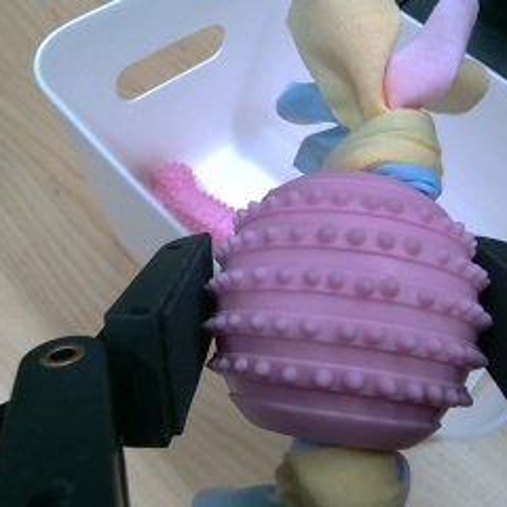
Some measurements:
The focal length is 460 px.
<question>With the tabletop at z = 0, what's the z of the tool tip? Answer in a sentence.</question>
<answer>I'd estimate 20.2 centimeters.</answer>
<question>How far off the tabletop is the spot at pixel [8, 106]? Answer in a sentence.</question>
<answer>Its height is 0.0 centimeters.</answer>
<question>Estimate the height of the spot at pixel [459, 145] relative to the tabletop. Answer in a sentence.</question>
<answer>Its height is 10.2 centimeters.</answer>
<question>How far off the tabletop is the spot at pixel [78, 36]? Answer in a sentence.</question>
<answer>It's 14.2 centimeters up.</answer>
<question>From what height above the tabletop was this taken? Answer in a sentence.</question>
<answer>It's 30.2 centimeters up.</answer>
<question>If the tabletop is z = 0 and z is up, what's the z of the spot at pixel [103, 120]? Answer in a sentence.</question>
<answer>Its height is 8.8 centimeters.</answer>
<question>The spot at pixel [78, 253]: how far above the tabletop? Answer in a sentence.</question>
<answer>It's 0.0 centimeters up.</answer>
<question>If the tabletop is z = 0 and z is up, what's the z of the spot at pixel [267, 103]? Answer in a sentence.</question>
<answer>It's 3.4 centimeters up.</answer>
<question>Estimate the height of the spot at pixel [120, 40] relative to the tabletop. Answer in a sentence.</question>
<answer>It's 12.9 centimeters up.</answer>
